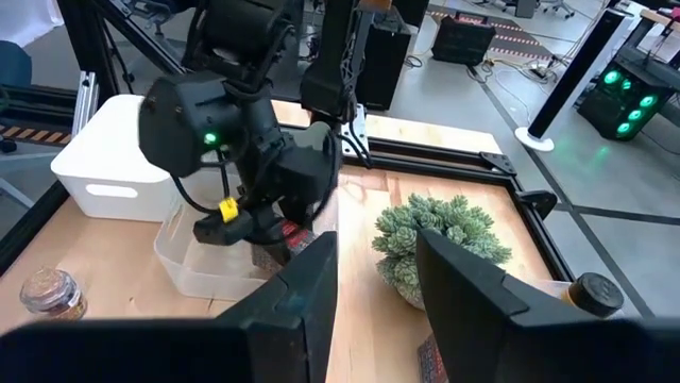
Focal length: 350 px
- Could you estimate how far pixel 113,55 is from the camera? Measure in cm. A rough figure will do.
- Around 50 centimeters.
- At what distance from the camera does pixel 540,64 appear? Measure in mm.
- Around 3743 millimeters.
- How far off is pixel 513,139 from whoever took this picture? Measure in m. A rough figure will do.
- Around 2.56 meters.
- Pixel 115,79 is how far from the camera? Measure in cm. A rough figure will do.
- Around 51 centimeters.
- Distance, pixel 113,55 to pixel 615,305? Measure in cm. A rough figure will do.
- Around 71 centimeters.
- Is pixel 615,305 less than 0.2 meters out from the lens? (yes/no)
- No.
